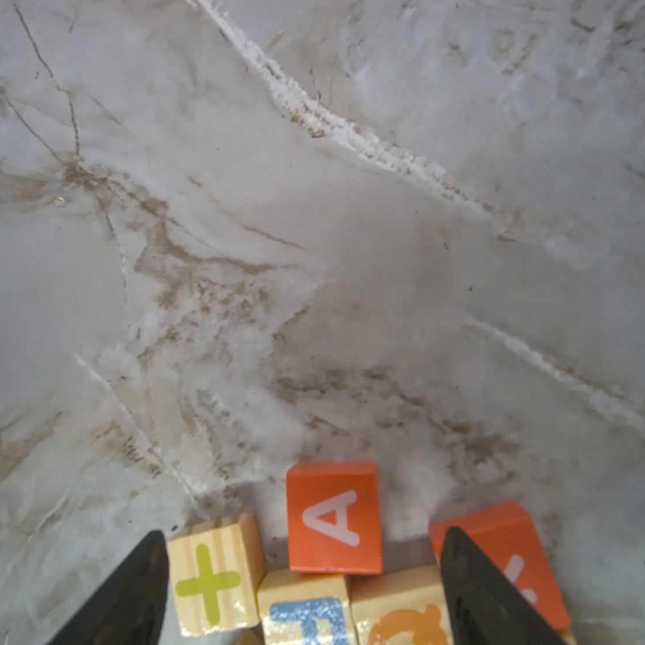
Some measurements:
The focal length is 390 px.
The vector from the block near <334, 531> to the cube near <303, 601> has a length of 2.3 cm.
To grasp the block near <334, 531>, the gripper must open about 2.9 cm.
